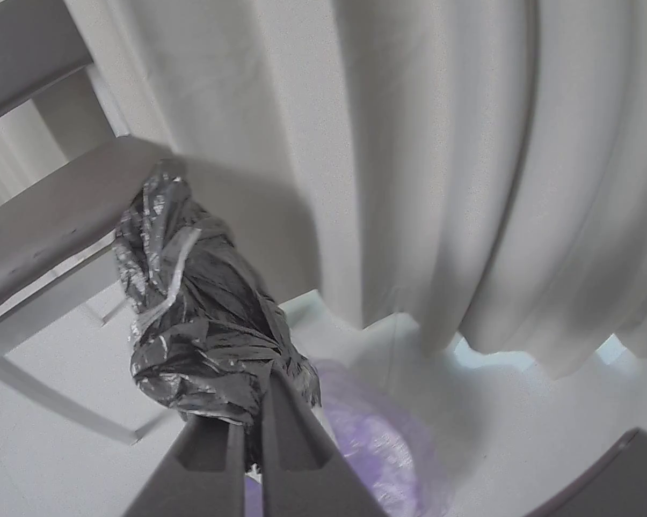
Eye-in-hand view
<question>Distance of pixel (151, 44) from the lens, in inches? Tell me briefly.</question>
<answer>It's 8.6 inches away.</answer>
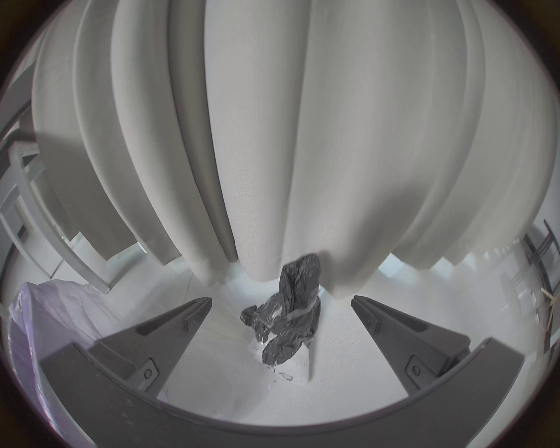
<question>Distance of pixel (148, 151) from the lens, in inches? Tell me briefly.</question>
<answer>It's 4.0 inches away.</answer>
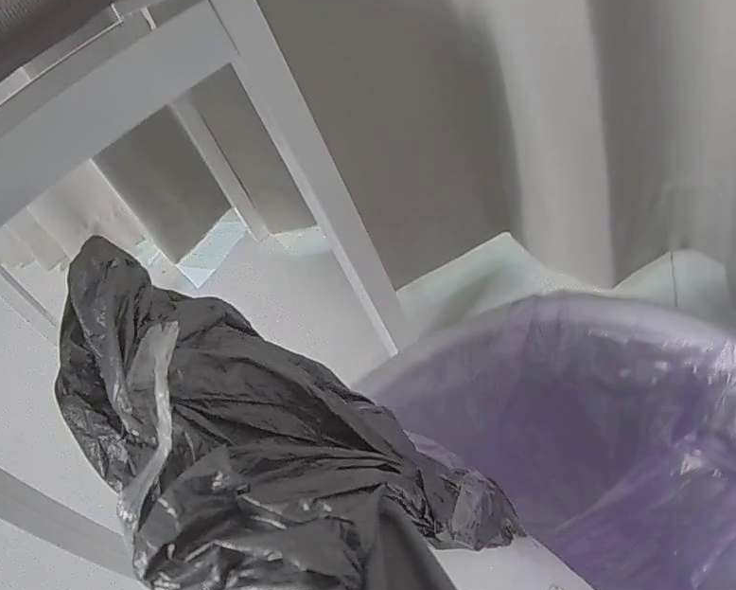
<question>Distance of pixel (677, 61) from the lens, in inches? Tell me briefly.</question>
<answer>It's 11.9 inches away.</answer>
